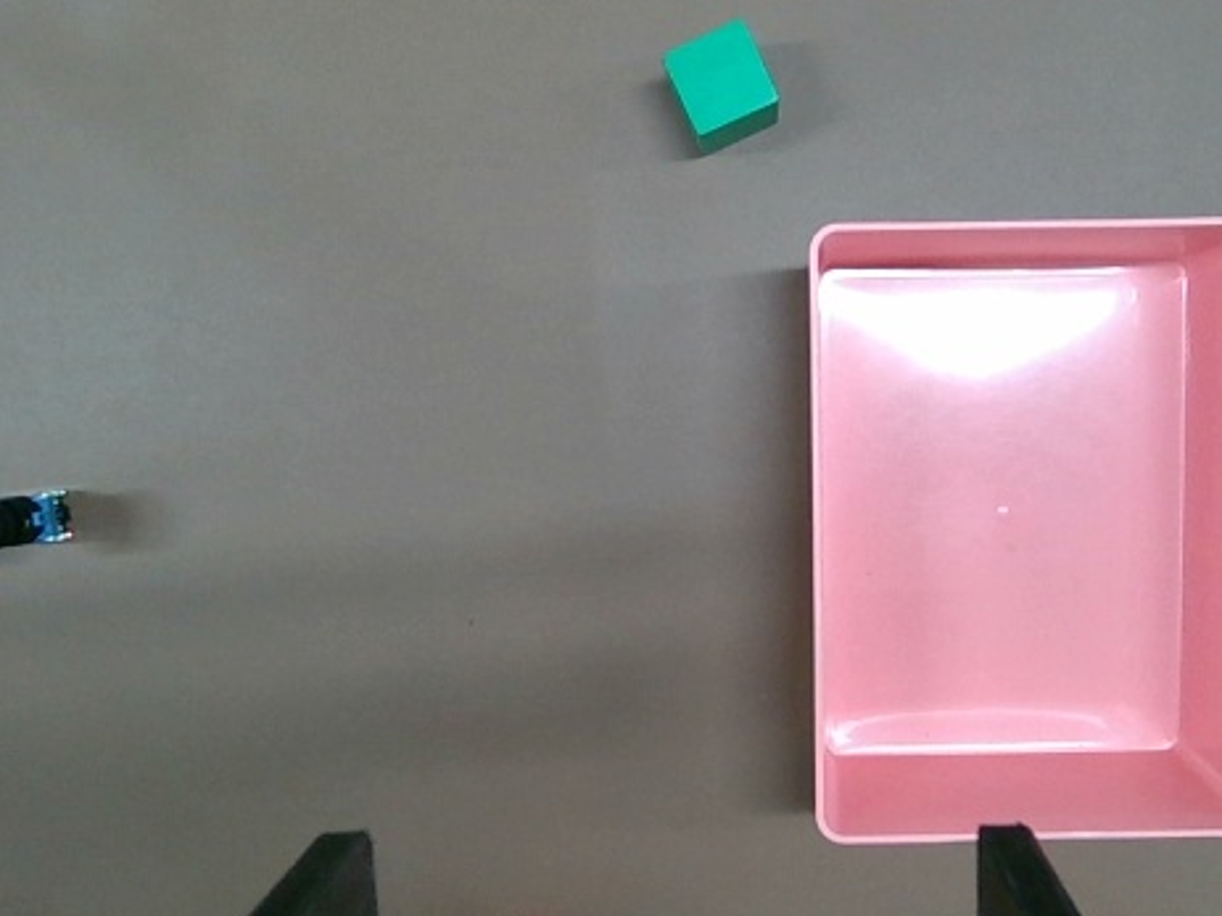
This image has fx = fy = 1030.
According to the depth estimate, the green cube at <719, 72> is 55.3 centimeters from the camera.
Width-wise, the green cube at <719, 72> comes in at 4.8 centimeters.
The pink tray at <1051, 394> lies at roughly 60.9 centimeters from the camera.
